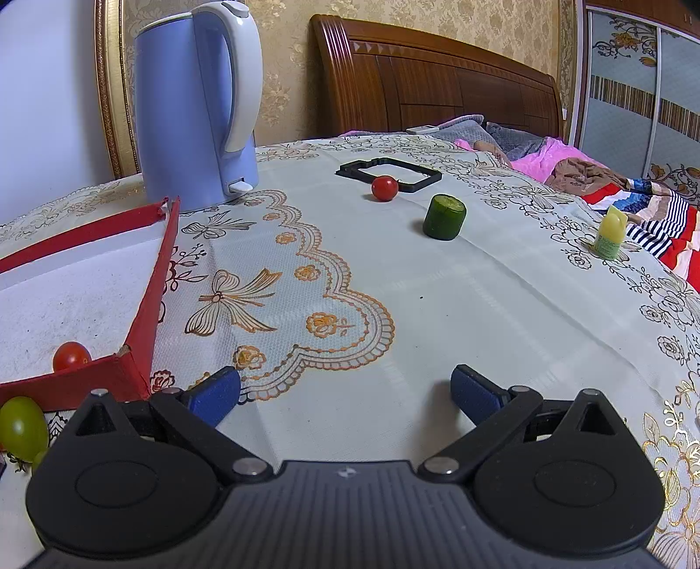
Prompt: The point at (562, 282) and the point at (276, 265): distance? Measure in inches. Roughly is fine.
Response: About 9 in.

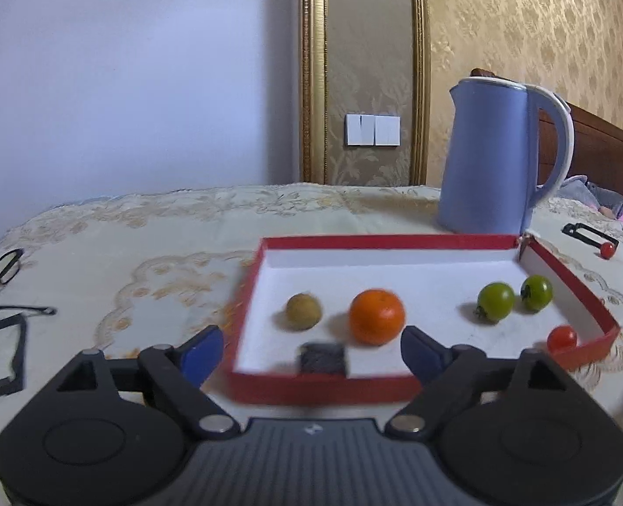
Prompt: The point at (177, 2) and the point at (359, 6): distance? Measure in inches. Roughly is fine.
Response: About 20 in.

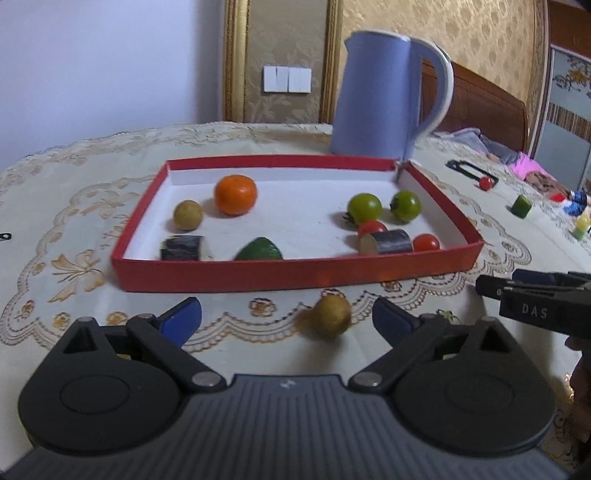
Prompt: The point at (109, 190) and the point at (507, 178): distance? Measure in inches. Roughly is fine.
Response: About 31 in.

